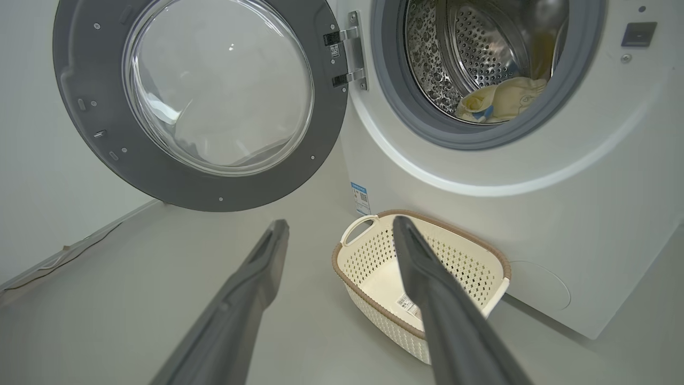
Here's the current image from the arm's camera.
From where this photo was taken, how far away is pixel (x=611, y=310)?
Looks like 35.6 cm.
How far back from the lens is the steel drum near (x=455, y=48)?
65.4 cm from the camera.
Find the distance between pixel (x=223, y=53) and the camera.
About 38.7 cm from the camera.
Please determine how far apart pixel (x=223, y=53) and pixel (x=352, y=159) are.
I'd say 38.6 cm.
Let me know the depth of pixel (x=453, y=60).
Looks like 66.1 cm.
I'd like the distance from the camera to pixel (x=585, y=236).
Estimated at 33.8 cm.
From the camera's point of view, is pixel (x=80, y=120) or pixel (x=352, y=159) farther away?
Pixel (x=352, y=159) is deeper.
Please tell me the depth of pixel (x=73, y=349) as seen from the camera.
About 62.1 cm.
